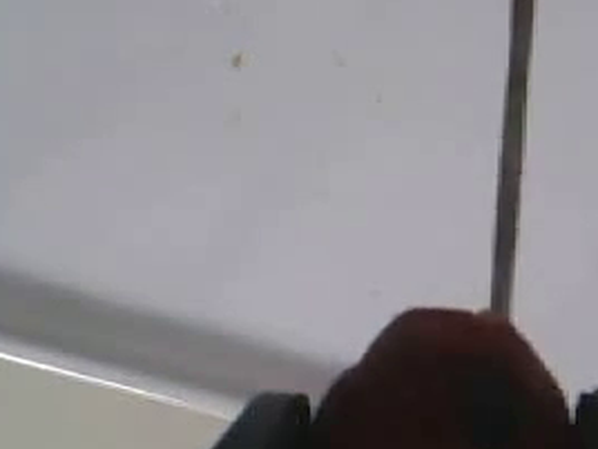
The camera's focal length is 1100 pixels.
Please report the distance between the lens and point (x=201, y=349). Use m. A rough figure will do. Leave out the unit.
0.31
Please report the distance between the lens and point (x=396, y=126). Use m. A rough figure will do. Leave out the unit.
0.30
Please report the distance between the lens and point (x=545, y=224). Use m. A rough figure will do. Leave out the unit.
0.31
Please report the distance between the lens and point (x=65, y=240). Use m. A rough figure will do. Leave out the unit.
0.30
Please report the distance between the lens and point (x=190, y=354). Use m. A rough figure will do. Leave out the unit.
0.31
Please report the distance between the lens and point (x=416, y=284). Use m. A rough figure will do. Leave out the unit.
0.31
